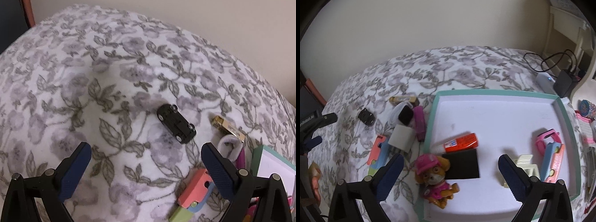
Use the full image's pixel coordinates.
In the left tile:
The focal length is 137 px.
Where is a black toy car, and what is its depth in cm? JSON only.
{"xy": [176, 123], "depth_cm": 21.1}
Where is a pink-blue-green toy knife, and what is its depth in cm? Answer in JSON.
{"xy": [192, 195], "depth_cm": 15.8}
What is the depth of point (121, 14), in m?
0.433
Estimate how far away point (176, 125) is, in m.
0.209
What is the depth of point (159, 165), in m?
0.199
